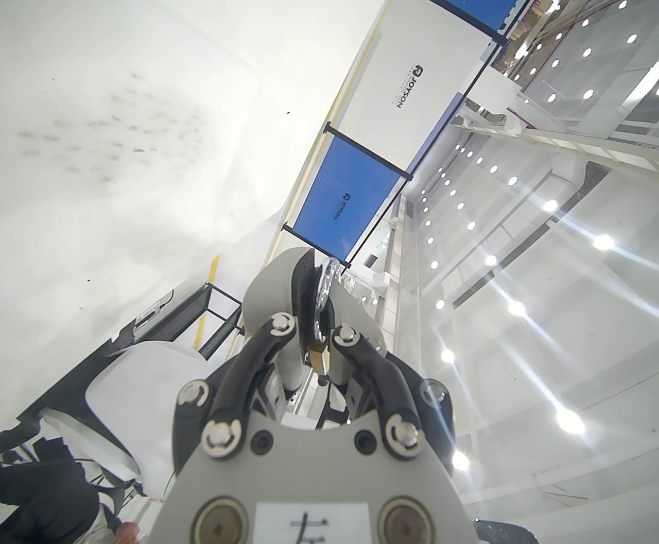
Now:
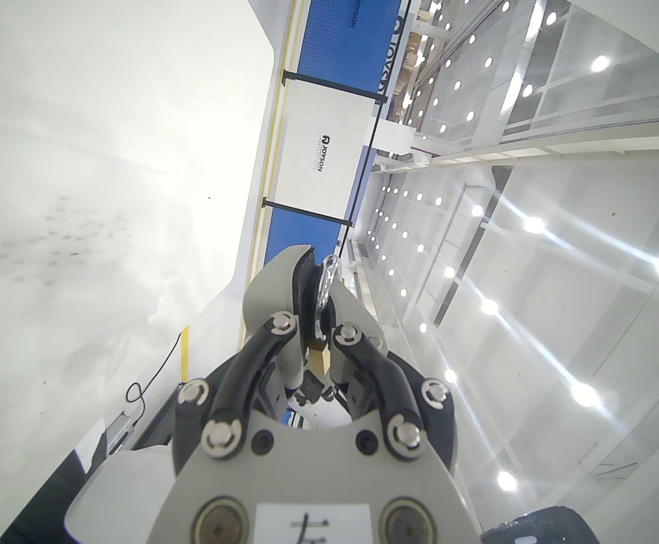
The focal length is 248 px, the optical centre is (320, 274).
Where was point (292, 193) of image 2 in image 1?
[360, 125]
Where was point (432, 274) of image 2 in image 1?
[471, 256]
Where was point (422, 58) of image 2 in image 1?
[557, 7]
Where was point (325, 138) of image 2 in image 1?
[418, 69]
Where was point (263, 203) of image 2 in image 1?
[326, 128]
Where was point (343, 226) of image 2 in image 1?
[401, 179]
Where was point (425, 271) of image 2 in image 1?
[466, 251]
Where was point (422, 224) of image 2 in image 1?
[484, 201]
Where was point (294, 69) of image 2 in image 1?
out of view
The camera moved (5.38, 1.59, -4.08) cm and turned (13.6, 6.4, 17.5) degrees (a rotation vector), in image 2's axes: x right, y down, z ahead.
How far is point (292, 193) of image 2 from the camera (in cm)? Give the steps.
Same point in image 1: (360, 125)
Lens distortion: small
With the camera's turn undone = (360, 125) rotated by (-13.6, -6.4, -17.5) degrees = (296, 195)
Shift in x = 296 - 292 = 4 px, too small to triangulate
Estimated depth ≈ 341.4 cm
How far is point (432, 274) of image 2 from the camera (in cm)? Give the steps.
Same point in image 1: (471, 256)
Lens distortion: small
With the camera's turn undone = (471, 256) rotated by (-13.6, -6.4, -17.5) degrees = (432, 276)
Shift in y = 276 - 274 = 2 px, too small to triangulate
Estimated depth ≈ 915.4 cm
